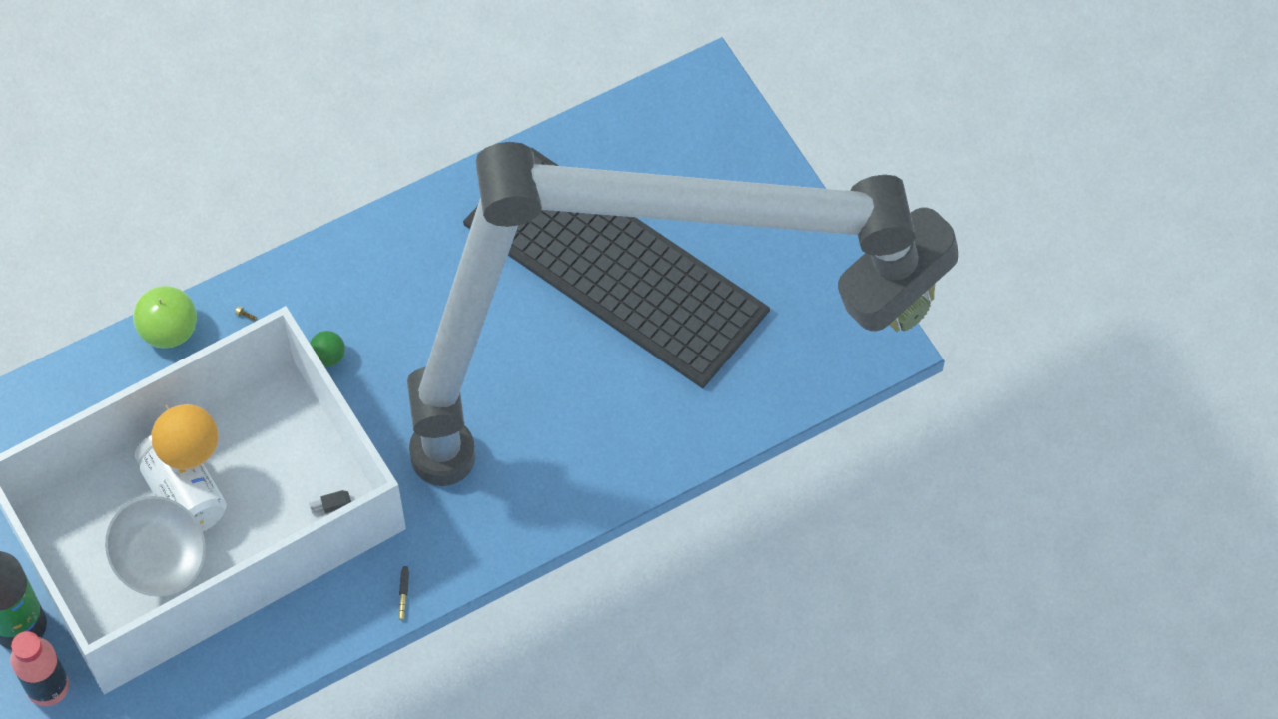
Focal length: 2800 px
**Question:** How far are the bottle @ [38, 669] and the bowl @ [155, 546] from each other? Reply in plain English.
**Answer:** approx 0.19 meters

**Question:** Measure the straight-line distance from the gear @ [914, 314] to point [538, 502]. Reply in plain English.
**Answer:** Close to 0.48 meters.

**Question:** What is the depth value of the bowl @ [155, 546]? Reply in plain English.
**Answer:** Somewhere near 3.09 meters.

